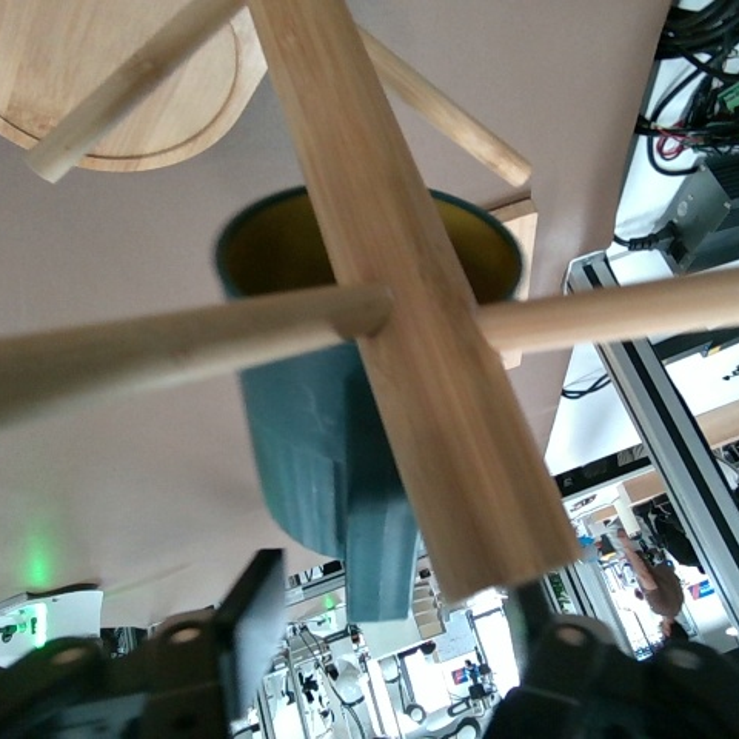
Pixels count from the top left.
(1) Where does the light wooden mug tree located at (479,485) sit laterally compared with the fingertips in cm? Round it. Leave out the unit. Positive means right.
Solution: +2
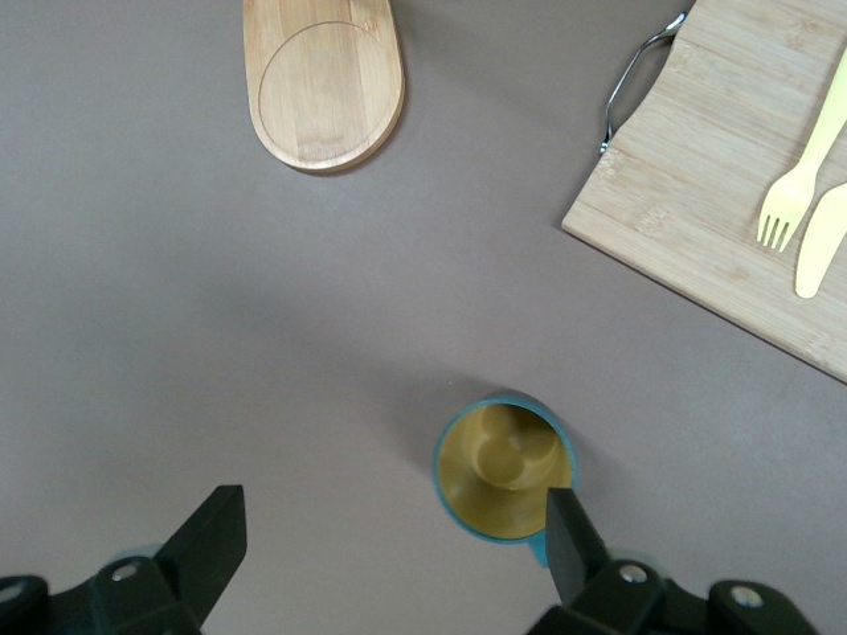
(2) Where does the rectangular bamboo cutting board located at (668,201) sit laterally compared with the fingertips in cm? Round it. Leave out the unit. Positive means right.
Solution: +18
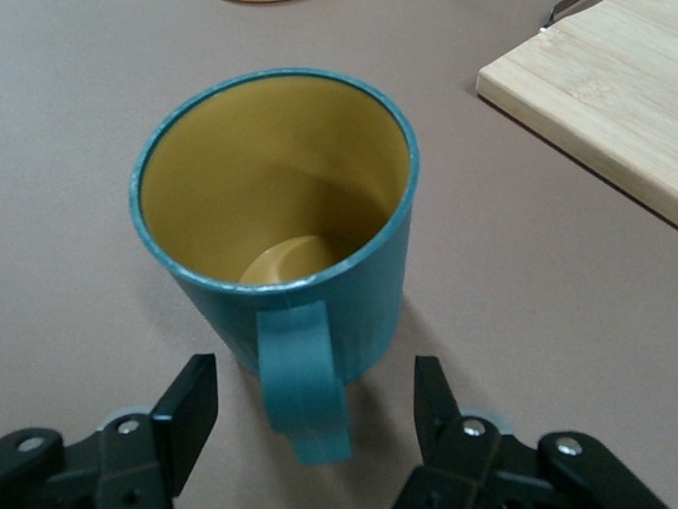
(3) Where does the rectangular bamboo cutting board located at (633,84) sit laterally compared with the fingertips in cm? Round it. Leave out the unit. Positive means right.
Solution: +17
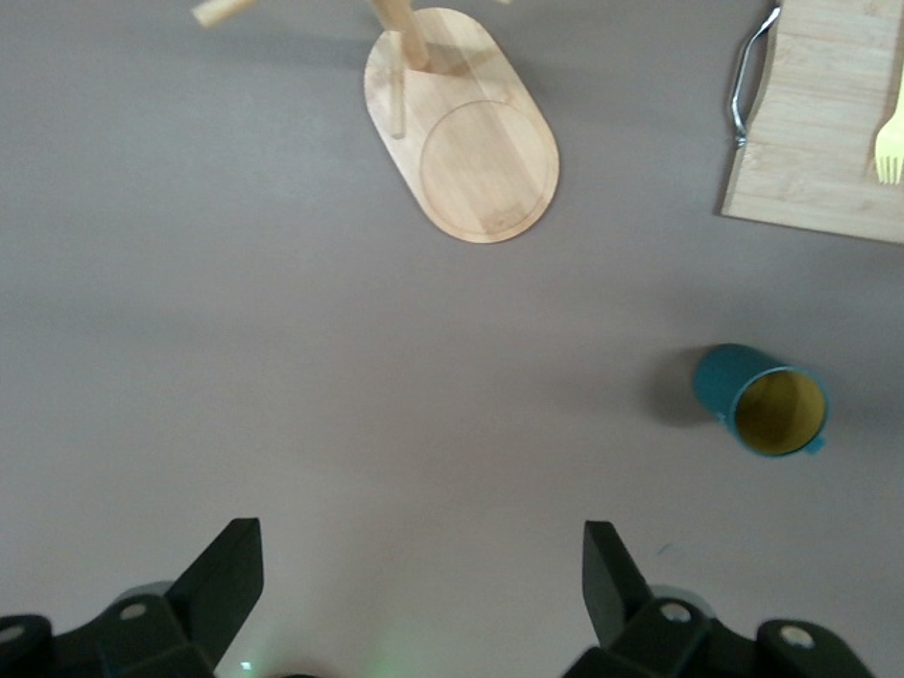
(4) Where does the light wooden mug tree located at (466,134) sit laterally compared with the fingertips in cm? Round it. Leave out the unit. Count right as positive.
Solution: +2
